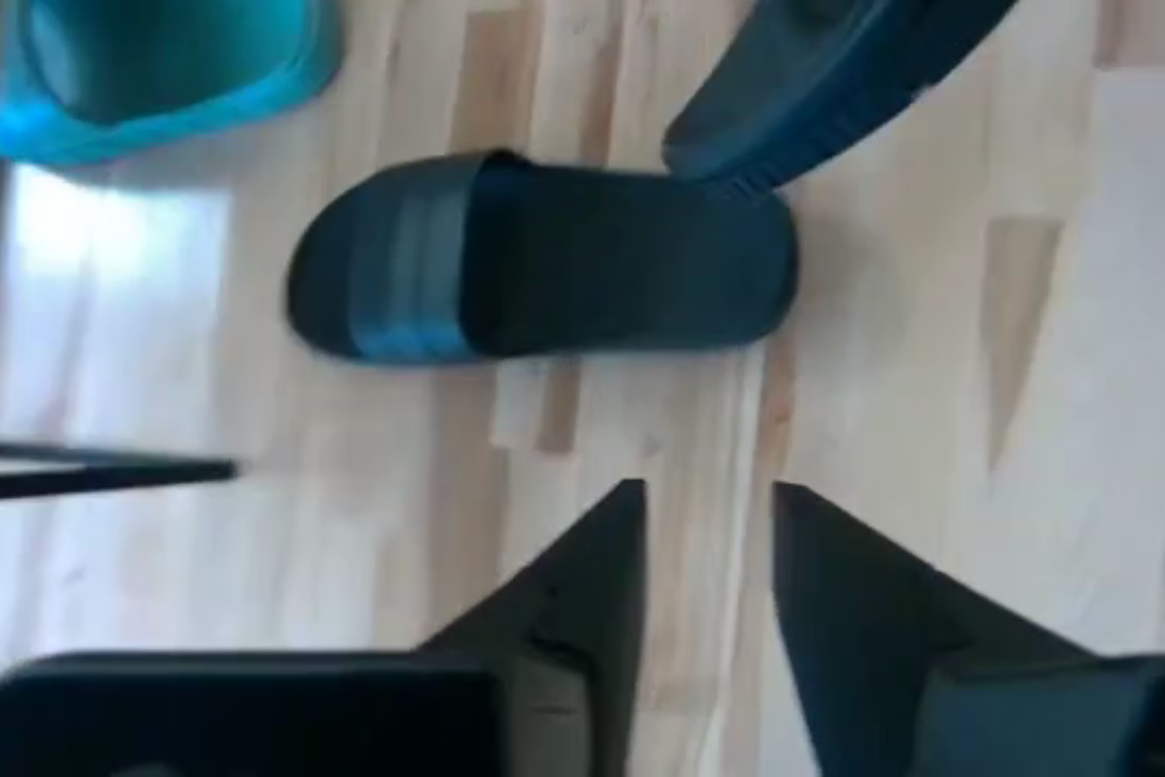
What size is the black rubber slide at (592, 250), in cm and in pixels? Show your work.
True span ≈ 25.7 cm
Edge pixels: (291, 267), (795, 239)
Span in pixels = √((795 - 291)² + (267 - 239)²) = 505 px
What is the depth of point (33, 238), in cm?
43.0
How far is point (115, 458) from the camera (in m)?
0.409
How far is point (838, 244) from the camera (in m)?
0.333
